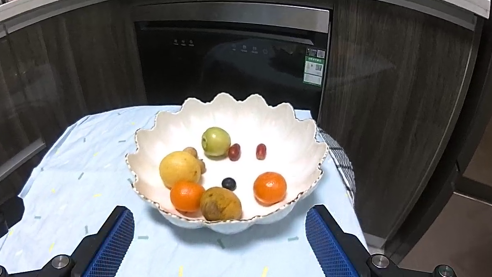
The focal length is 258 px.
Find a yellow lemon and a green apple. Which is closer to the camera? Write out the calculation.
Yellow lemon: pixel (179, 169), depth ≈ 33.7 cm
Green apple: pixel (216, 140), depth ≈ 40.3 cm
Comparison: 33.7 < 40.3
Closer: yellow lemon
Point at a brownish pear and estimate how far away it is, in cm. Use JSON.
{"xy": [221, 204], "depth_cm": 27.3}
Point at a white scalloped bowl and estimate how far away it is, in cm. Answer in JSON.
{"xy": [299, 138], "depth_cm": 39.3}
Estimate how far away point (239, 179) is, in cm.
38.2
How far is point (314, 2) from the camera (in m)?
0.450
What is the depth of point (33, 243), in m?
0.282
